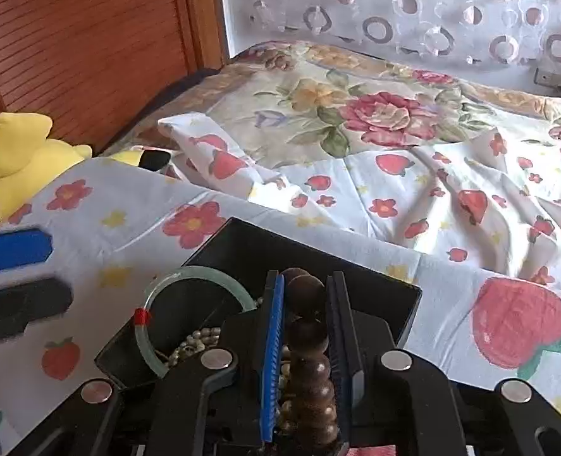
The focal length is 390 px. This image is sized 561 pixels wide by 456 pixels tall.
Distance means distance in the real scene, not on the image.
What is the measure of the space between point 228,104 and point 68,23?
1.602 ft

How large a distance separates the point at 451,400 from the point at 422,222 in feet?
2.04

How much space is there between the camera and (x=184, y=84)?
117.2cm

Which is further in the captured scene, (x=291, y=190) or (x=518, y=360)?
(x=291, y=190)

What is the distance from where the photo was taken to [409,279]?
268mm

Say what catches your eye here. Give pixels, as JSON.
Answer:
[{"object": "dark wooden bead bracelet", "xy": [307, 368]}, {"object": "bangle", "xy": [174, 289]}]

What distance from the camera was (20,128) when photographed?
549 millimetres

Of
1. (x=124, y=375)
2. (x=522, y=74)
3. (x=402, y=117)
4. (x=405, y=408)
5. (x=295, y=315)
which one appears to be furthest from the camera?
(x=522, y=74)

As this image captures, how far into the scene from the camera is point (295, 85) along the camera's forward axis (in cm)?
107.7

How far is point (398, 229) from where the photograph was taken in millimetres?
672

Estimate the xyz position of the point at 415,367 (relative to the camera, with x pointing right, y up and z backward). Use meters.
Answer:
(0.028, -0.030, -0.076)

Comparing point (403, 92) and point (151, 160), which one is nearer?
point (151, 160)

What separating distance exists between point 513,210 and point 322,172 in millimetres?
400

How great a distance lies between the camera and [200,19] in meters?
1.19

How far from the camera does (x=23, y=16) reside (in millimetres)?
645

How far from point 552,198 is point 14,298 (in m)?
0.88

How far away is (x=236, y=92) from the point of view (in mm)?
1040

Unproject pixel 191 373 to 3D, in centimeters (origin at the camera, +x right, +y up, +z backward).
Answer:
(-1.9, -3.1, -7.6)
